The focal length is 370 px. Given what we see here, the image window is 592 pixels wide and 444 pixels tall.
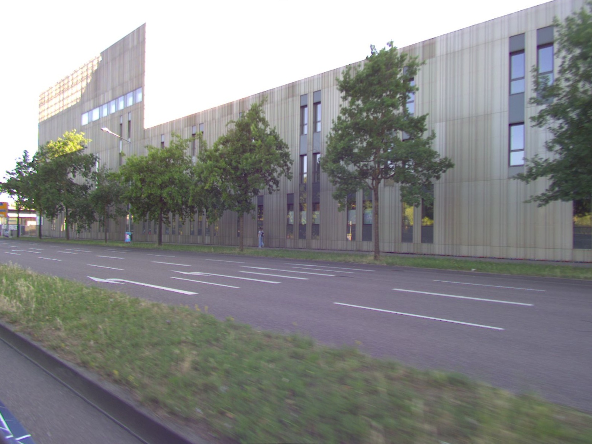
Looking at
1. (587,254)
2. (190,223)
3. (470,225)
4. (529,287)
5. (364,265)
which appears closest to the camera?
(529,287)

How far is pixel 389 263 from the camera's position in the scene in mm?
16544

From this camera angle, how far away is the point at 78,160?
4078 centimetres

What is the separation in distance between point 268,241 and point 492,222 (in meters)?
17.4

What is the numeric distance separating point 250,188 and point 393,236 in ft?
33.3

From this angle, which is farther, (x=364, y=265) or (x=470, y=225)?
(x=470, y=225)

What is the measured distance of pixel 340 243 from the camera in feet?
90.1

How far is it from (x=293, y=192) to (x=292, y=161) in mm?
4822

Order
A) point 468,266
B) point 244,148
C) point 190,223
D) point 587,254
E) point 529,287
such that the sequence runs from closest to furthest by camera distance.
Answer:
point 529,287 < point 468,266 < point 587,254 < point 244,148 < point 190,223

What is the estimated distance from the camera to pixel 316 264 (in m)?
18.2

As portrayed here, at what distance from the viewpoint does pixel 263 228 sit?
3238 cm

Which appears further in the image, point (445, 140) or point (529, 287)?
point (445, 140)

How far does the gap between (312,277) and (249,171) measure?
1206 cm

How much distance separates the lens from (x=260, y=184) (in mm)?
22333

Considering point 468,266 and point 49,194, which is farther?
point 49,194

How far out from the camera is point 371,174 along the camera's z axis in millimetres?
18383

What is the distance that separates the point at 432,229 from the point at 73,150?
3857 centimetres

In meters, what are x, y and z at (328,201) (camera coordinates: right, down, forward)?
(2.42, -1.51, 28.24)

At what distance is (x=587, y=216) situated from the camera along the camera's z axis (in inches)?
746

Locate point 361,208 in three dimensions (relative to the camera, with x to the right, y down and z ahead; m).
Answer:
(4.65, -0.97, 26.48)

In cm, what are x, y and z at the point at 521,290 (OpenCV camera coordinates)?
(601, 177, 1003)

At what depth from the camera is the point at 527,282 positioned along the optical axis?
11.9m

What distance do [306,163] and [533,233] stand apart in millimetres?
15972
